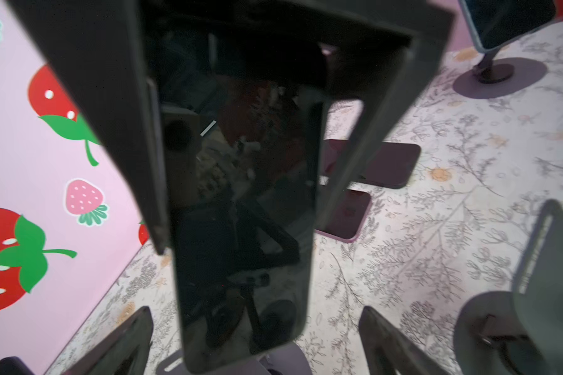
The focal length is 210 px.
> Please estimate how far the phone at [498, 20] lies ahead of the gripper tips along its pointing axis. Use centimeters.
About 22.5 centimeters
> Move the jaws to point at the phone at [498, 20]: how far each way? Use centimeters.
26.4 centimeters to the right, 14.4 centimeters up
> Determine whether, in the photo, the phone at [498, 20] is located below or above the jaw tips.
Above
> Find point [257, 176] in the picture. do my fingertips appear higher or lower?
Lower
